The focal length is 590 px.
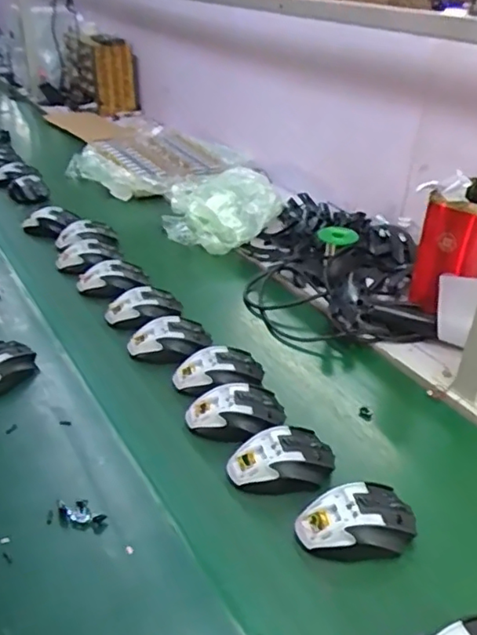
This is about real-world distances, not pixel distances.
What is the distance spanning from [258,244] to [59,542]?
2.415ft

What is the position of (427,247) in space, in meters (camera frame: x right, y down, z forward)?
(0.284, -0.105, 0.895)

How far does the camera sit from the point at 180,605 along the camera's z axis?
50.3 centimetres

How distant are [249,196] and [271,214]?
0.058 m

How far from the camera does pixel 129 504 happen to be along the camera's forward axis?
59.9 centimetres

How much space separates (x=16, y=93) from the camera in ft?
7.397

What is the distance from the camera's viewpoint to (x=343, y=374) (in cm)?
86.8

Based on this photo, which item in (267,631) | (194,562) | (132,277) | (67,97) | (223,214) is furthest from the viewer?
(67,97)

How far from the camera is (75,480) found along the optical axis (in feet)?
2.016

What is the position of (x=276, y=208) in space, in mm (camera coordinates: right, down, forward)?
(76, -218, 1184)

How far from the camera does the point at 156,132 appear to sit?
163.2 cm

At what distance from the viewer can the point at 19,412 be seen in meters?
0.706

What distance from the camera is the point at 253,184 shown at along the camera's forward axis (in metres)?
1.204

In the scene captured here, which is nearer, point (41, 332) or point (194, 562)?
point (194, 562)

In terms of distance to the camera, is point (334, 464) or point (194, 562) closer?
point (194, 562)

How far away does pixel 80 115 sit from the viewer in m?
2.075

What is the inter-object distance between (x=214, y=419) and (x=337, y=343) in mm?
269

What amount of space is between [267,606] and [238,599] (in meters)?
0.026

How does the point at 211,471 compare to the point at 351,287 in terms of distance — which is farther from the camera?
the point at 351,287

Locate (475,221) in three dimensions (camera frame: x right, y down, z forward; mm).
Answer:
(328, -133, 828)

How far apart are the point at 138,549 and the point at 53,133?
6.238 feet

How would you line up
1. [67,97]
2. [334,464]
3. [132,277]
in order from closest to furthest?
[334,464] < [132,277] < [67,97]

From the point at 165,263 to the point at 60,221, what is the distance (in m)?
0.227
